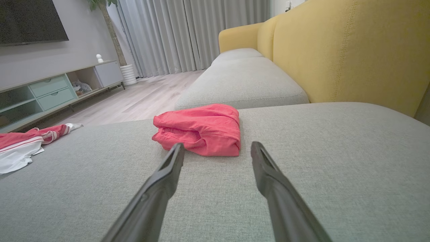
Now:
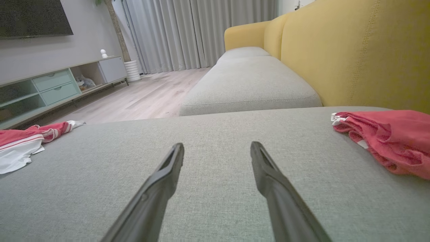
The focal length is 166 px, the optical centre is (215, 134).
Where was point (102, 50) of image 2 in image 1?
[97, 55]
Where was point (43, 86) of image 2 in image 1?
[40, 92]
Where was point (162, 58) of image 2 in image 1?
[157, 61]
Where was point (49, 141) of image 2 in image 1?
[48, 143]
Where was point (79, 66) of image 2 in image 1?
[75, 71]
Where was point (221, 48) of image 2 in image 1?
[216, 51]
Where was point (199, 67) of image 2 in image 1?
[195, 69]
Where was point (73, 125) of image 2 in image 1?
[71, 127]
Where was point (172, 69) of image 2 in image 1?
[168, 72]
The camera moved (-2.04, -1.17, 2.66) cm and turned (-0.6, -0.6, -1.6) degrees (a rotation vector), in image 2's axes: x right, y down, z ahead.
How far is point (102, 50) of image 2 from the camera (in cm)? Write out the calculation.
Same point in image 1: (97, 55)
Lens distortion: small
With the camera's turn undone = (97, 55) rotated by (0.6, 0.6, 1.6) degrees = (101, 50)
Disparity in x = 101 - 102 = -1 px, too small to triangulate
Depth ≈ 258.2 cm
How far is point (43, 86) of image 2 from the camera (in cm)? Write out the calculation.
Same point in image 1: (40, 92)
Lens distortion: too large to triangulate
Depth ≈ 165.1 cm
